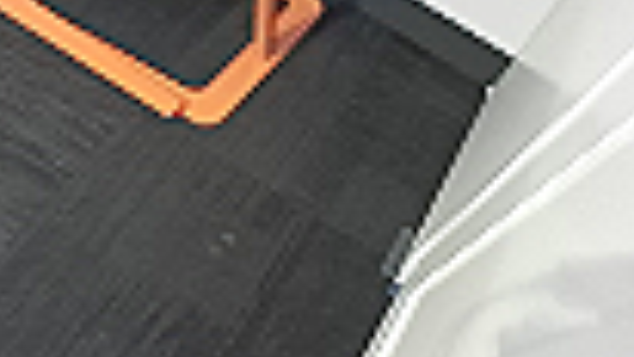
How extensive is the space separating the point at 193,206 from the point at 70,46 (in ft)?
1.15

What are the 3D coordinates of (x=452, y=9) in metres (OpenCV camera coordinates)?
(0.272, -0.337, 1.109)

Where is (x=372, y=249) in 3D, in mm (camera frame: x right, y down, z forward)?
(98, 124, 954)

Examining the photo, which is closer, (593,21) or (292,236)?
(593,21)

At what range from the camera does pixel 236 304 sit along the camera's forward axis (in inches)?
33.76

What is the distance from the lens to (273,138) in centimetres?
101.0

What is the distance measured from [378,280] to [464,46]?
539 millimetres

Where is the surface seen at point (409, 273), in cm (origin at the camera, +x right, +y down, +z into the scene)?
(15.1, 15.6, 88.6)

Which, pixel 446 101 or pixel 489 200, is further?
pixel 446 101

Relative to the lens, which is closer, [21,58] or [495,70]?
[21,58]

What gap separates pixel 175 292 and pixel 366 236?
330 mm

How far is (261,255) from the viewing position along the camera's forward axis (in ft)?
2.96

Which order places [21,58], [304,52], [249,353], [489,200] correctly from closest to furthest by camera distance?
[489,200] → [249,353] → [21,58] → [304,52]

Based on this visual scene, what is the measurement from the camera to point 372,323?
89.4cm

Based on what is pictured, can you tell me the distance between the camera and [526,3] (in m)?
1.02

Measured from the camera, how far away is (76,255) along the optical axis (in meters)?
0.84

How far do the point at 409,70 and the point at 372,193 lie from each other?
0.31m

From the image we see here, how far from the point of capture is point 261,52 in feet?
3.44

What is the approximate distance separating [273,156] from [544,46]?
494 millimetres

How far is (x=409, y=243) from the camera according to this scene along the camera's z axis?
0.97 metres

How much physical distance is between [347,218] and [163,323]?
13.72 inches

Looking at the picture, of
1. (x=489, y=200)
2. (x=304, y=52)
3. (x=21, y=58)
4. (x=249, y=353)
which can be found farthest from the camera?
(x=304, y=52)

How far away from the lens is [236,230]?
2.997 ft
